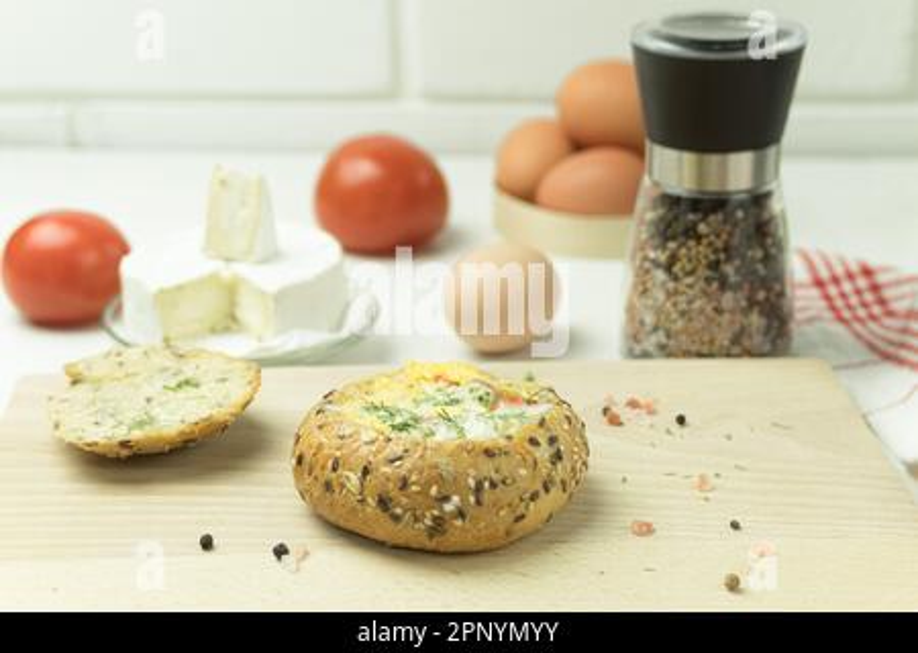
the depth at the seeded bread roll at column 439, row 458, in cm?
Around 86.0 centimeters.
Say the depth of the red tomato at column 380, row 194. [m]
Around 1.166 meters.
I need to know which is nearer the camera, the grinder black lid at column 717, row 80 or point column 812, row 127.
The grinder black lid at column 717, row 80.
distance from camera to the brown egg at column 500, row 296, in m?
Around 1.044 meters.
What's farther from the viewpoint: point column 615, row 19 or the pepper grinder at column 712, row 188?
Point column 615, row 19.
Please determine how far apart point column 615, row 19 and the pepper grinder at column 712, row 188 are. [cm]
Around 31.8 centimeters.
